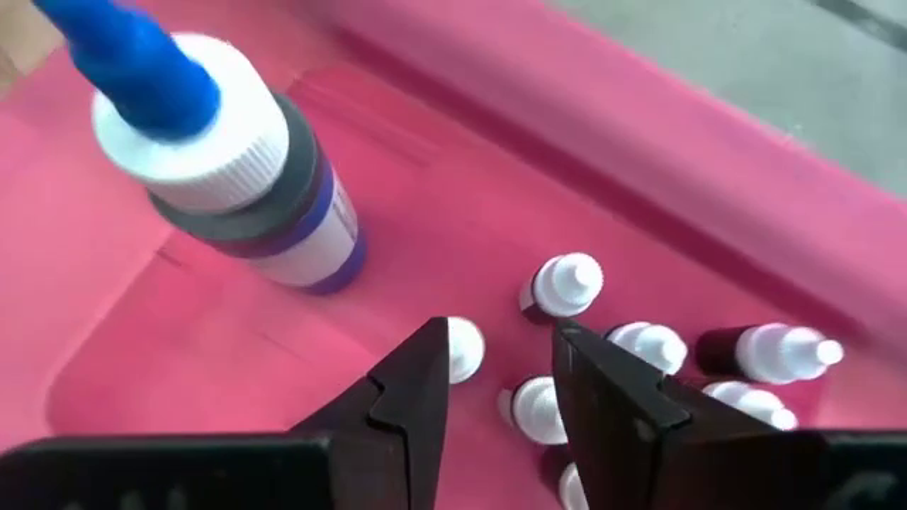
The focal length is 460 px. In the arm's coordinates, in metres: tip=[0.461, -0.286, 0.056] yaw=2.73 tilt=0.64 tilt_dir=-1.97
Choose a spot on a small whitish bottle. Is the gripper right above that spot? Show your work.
Small whitish bottle: pixel (464, 349)
Spot straight below the gripper: (493, 351)
Error right in the image ≈ -0.010 m
Error up in the image ≈ -0.002 m
Image right, in the arm's axes = (cos(yaw), sin(yaw)) = (cos(2.73), sin(2.73)) = (-0.916, 0.400)
Image up, in the arm's axes = (-sin(yaw), cos(yaw)) = (-0.400, -0.916)
Move = error right · image right + error up · image up = -0.010 · (-0.916, 0.400) + (-0.002) · (-0.400, -0.916) = (0.010, -0.002) m
Goal = tip + move = (0.461, -0.286) + (0.010, -0.002) = (0.471, -0.288) m
Distance to move = √(0.010² + (-0.002)²) = 0.010 m
Lined up (within 0.02 m)? 0.010 < 0.02, so yes
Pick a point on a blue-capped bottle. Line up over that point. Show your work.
Blue-capped bottle: pixel (227, 153)
Spot straight below the gripper: (493, 351)
Error right in the image ≈ -0.048 m
Error up in the image ≈ 0.024 m
Image right, in the arm's axes = (cos(yaw), sin(yaw)) = (cos(2.73), sin(2.73)) = (-0.916, 0.400)
Image up, in the arm's axes = (-sin(yaw), cos(yaw)) = (-0.400, -0.916)
Move = error right · image right + error up · image up = -0.048 · (-0.916, 0.400) + 0.024 · (-0.400, -0.916) = (0.034, -0.041) m
Goal = tip + move = (0.461, -0.286) + (0.034, -0.041) = (0.495, -0.327) m
Distance to move = √(0.034² + (-0.041)²) = 0.053 m
Lined up to begin with (within 0.02 m)? 0.053 ≥ 0.02, so no
